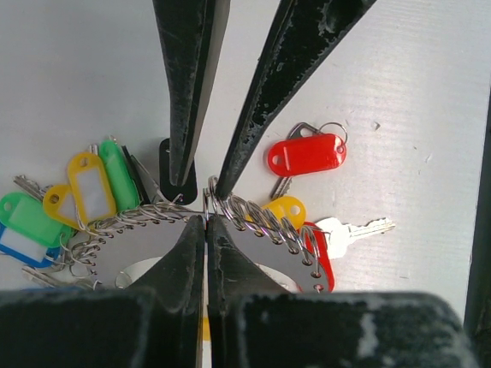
1. Always grabbing the leftmost remaining item in view, which of the pinched key @ [343, 234] or the yellow key @ [91, 192] gets picked second?
The pinched key
2. To move the view from the yellow key @ [91, 192] over to the red-tagged key @ [310, 154], should the frame pan right or left?
Right
3. Seen through the back of a slide of this image, which side holds the pinched key @ [343, 234], right or left?
Left
4. Reading the camera's view from left to right, is the gripper reached after the green tag @ [20, 214]?
Yes
5. To decrease the gap between the red-tagged key @ [310, 154] and the green tag @ [20, 214] by moving only the red-tagged key @ [310, 154], do I sweep it left or right in the image?
Left
